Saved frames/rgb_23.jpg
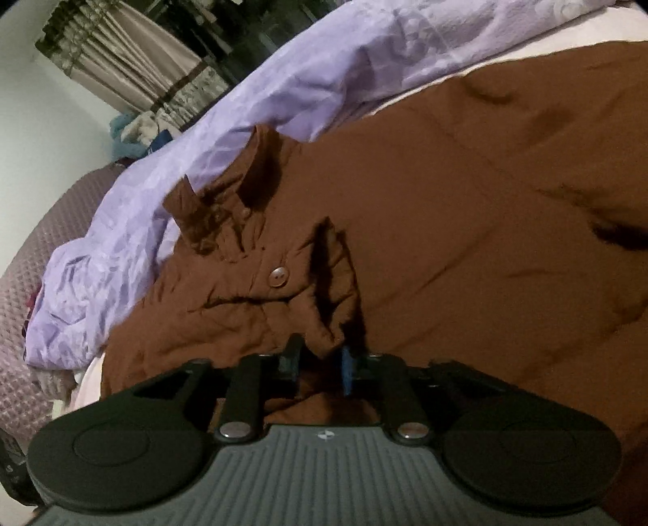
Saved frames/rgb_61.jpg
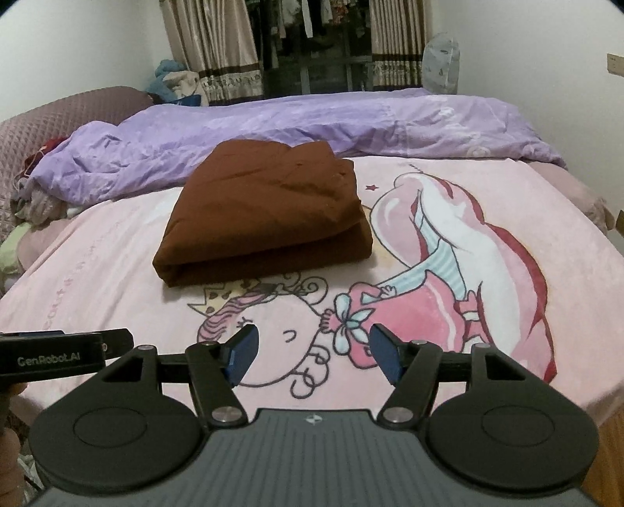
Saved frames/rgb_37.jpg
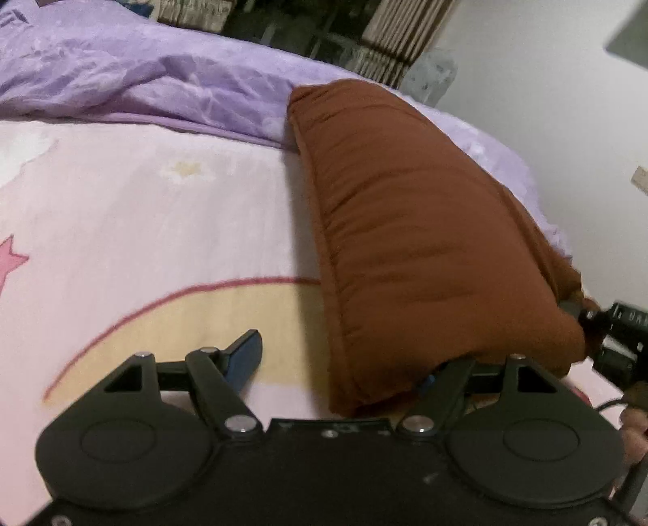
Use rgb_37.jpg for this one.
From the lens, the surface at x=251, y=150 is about 345 millimetres away.
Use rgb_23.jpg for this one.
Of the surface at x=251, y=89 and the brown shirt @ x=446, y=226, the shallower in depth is the brown shirt @ x=446, y=226.
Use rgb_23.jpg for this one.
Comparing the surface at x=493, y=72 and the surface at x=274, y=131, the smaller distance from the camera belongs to the surface at x=493, y=72.
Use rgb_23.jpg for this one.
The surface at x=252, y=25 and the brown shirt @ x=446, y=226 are 3394 millimetres apart.
